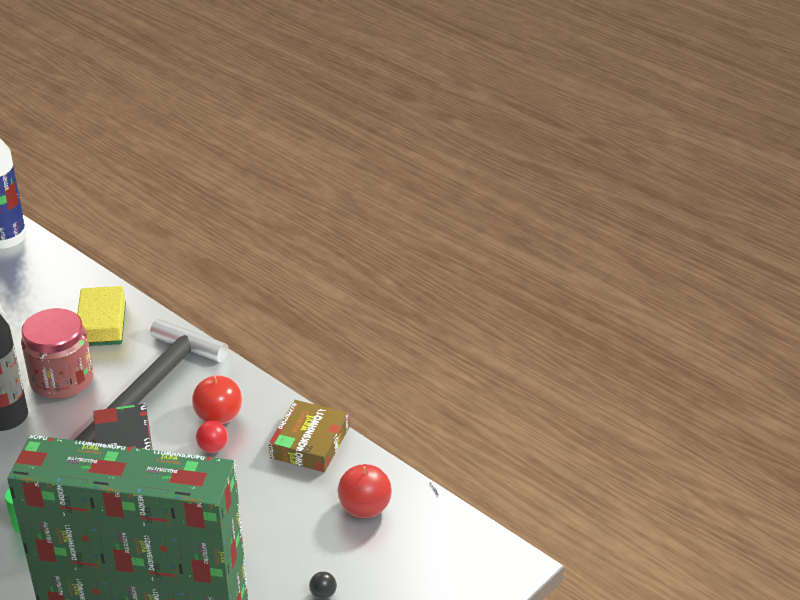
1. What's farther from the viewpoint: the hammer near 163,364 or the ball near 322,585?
The hammer
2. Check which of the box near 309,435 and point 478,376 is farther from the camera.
Point 478,376
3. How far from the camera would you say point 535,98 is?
3.82 m
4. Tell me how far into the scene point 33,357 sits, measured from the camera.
1.79 m
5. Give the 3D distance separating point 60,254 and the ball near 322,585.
0.77 m
